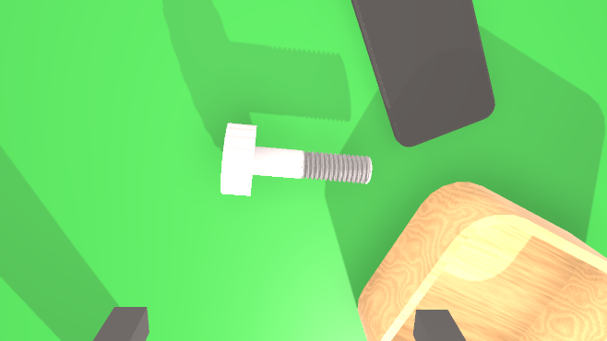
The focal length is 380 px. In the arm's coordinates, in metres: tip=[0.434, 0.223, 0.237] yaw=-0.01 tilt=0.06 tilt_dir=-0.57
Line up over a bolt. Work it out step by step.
Bolt: pixel (281, 162)
Going straight down, the gripper lands at: (273, 179)
Error right in the image: about 0.005 m
Error up in the image: about 0.026 m
Image right, in the arm's axes = (cos(yaw), sin(yaw)) = (cos(-0.01), sin(-0.01)) = (1.000, -0.010)
Image up, in the arm's axes = (-sin(yaw), cos(yaw)) = (0.010, 1.000)
Move = error right * image right + error up * image up = 0.005 * (1.000, -0.010) + 0.026 * (0.010, 1.000) = (0.005, 0.026) m
Goal = tip + move = (0.434, 0.223) + (0.005, 0.026) = (0.439, 0.249) m
Length of the move = sqrt(0.005^2 + 0.026^2) = 0.026 m
Lined up to begin with (within 0.02 m)? 0.026 >= 0.02, so no
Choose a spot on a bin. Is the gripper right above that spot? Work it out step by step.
Bin: pixel (496, 282)
Going straight down, the gripper lands at: (273, 179)
Error right in the image: about 0.193 m
Error up in the image: about -0.095 m
Image right, in the arm's axes = (cos(yaw), sin(yaw)) = (cos(-0.01), sin(-0.01)) = (1.000, -0.010)
Image up, in the arm's axes = (-sin(yaw), cos(yaw)) = (0.010, 1.000)
Move = error right * image right + error up * image up = 0.193 * (1.000, -0.010) + (-0.095) * (0.010, 1.000) = (0.192, -0.097) m
Goal = tip + move = (0.434, 0.223) + (0.192, -0.097) = (0.626, 0.126) m
Length of the move = sqrt(0.192^2 + (-0.097)^2) = 0.215 m
Lined up (within 0.02 m)? 0.215 >= 0.02, so no
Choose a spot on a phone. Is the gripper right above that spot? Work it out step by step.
Phone: pixel (417, 22)
Going straight down, the gripper lands at: (273, 179)
Error right in the image: about 0.095 m
Error up in the image: about 0.117 m
Image right, in the arm's axes = (cos(yaw), sin(yaw)) = (cos(-0.01), sin(-0.01)) = (1.000, -0.010)
Image up, in the arm's axes = (-sin(yaw), cos(yaw)) = (0.010, 1.000)
Move = error right * image right + error up * image up = 0.095 * (1.000, -0.010) + 0.117 * (0.010, 1.000) = (0.096, 0.116) m
Goal = tip + move = (0.434, 0.223) + (0.096, 0.116) = (0.530, 0.339) m
Length of the move = sqrt(0.096^2 + 0.116^2) = 0.151 m
Lined up (within 0.02 m)? 0.151 >= 0.02, so no
